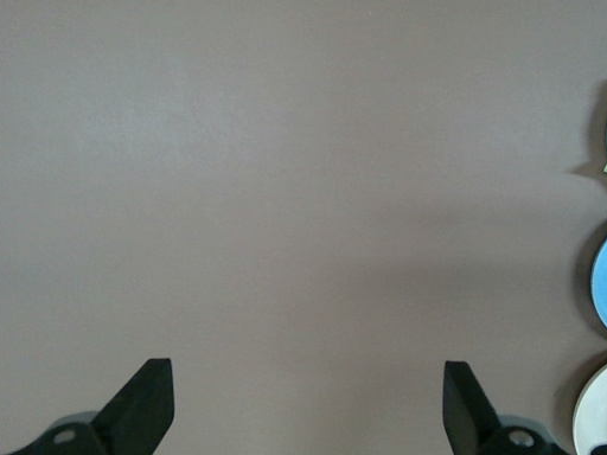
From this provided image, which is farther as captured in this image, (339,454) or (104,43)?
(339,454)

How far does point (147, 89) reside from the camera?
0.604m

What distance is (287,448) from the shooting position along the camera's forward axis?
0.672 metres

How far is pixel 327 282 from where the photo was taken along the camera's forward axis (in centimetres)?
63.4

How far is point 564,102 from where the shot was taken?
0.591 m

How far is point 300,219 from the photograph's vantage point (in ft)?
2.043

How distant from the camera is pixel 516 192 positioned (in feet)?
2.003

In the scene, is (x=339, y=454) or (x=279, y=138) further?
(x=339, y=454)

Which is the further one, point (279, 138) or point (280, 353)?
point (280, 353)

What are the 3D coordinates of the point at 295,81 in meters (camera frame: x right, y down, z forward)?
(-0.009, -0.192, 0.597)

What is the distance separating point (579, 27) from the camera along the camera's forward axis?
577 millimetres

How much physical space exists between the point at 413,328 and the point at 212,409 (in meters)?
0.305

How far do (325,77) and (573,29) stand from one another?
338mm

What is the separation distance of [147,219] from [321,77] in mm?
299

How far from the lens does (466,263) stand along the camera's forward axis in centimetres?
62.6

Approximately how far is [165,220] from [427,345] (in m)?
0.400

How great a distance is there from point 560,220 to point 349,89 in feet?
1.132

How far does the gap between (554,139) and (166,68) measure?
1.725ft

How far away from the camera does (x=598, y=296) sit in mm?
612

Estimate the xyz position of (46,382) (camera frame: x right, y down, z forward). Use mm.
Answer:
(-354, 214, 666)

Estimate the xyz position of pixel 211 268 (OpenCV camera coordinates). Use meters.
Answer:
(-0.123, 0.055, 0.636)
